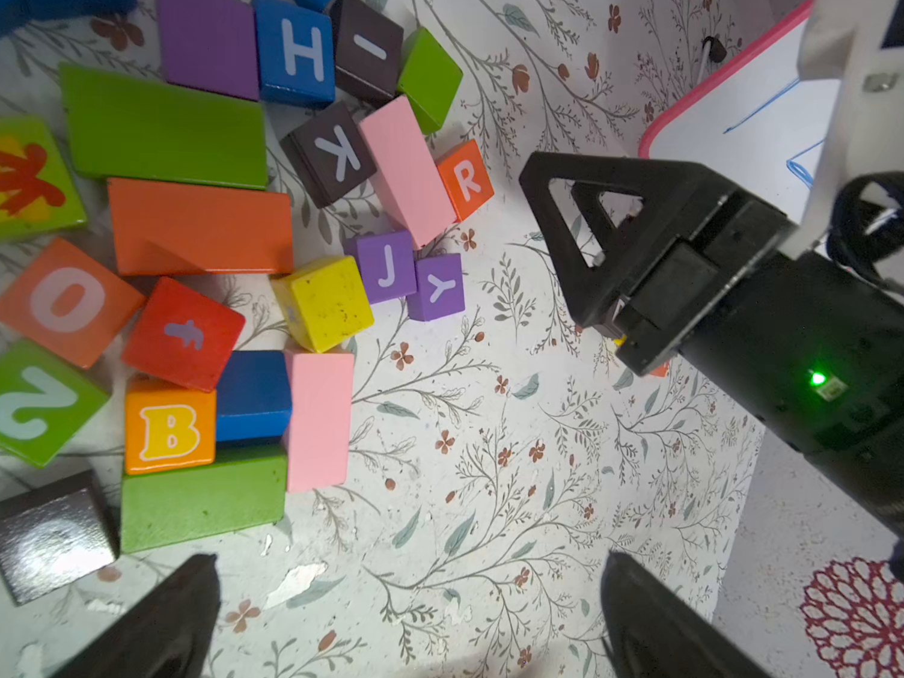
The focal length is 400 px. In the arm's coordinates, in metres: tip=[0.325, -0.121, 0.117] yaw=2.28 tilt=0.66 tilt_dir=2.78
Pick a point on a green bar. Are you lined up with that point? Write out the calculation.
Green bar: at (145, 130)
Where the gripper would land, going straight down: (290, 434)
Offset right in the image ≈ -0.042 m
Offset up in the image ≈ 0.110 m
Image right, in the arm's axes = (cos(yaw), sin(yaw)) = (cos(2.28), sin(2.28)) = (-0.651, 0.759)
Image up, in the arm's axes = (-sin(yaw), cos(yaw)) = (-0.759, -0.651)
Move = offset right × image right + offset up × image up = -0.042 × (-0.651, 0.759) + 0.110 × (-0.759, -0.651) = (-0.056, -0.103) m
Goal = tip + move = (0.325, -0.121) + (-0.056, -0.103) = (0.269, -0.224) m
Length of the move = √((-0.056)² + (-0.103)²) = 0.117 m
Lined up (within 0.02 m)? 0.117 ≥ 0.02, so no
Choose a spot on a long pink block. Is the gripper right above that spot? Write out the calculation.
Long pink block: at (409, 187)
Where the gripper would land, going straight down: (290, 434)
Offset right in the image ≈ 0.062 m
Offset up in the image ≈ 0.103 m
Image right, in the arm's axes = (cos(yaw), sin(yaw)) = (cos(2.28), sin(2.28)) = (-0.651, 0.759)
Image up, in the arm's axes = (-sin(yaw), cos(yaw)) = (-0.759, -0.651)
Move = offset right × image right + offset up × image up = 0.062 × (-0.651, 0.759) + 0.103 × (-0.759, -0.651) = (-0.119, -0.020) m
Goal = tip + move = (0.325, -0.121) + (-0.119, -0.020) = (0.206, -0.141) m
Length of the move = √((-0.119)² + (-0.020)²) = 0.121 m
Lined up (within 0.02 m)? 0.121 ≥ 0.02, so no
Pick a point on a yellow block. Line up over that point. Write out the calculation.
Yellow block: at (321, 297)
Where the gripper would land, going straight down: (290, 434)
Offset right in the image ≈ 0.011 m
Offset up in the image ≈ 0.057 m
Image right, in the arm's axes = (cos(yaw), sin(yaw)) = (cos(2.28), sin(2.28)) = (-0.651, 0.759)
Image up, in the arm's axes = (-sin(yaw), cos(yaw)) = (-0.759, -0.651)
Move = offset right × image right + offset up × image up = 0.011 × (-0.651, 0.759) + 0.057 × (-0.759, -0.651) = (-0.050, -0.029) m
Goal = tip + move = (0.325, -0.121) + (-0.050, -0.029) = (0.275, -0.150) m
Length of the move = √((-0.050)² + (-0.029)²) = 0.058 m
Lined up to begin with (within 0.02 m)? 0.058 ≥ 0.02, so no
